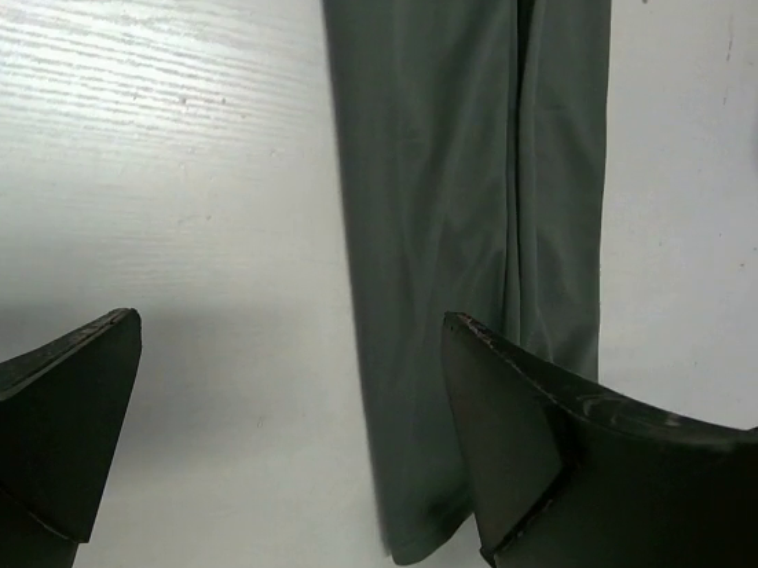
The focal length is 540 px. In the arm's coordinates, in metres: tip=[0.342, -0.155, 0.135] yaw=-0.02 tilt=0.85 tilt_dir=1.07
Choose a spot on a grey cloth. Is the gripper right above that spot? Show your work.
Grey cloth: at (469, 30)
Where the gripper would land: (178, 262)
Error right in the image ≈ 0.163 m
Error up in the image ≈ 0.121 m
Image right, in the arm's axes = (cos(yaw), sin(yaw)) = (cos(-0.02), sin(-0.02)) = (1.000, -0.020)
Image up, in the arm's axes = (-sin(yaw), cos(yaw)) = (0.020, 1.000)
Move = error right × image right + error up × image up = 0.163 × (1.000, -0.020) + 0.121 × (0.020, 1.000) = (0.165, 0.118) m
Goal = tip + move = (0.342, -0.155) + (0.165, 0.118) = (0.507, -0.037) m
Distance to move = √(0.165² + 0.118²) = 0.203 m
Lined up (within 0.02 m)? 0.203 ≥ 0.02, so no
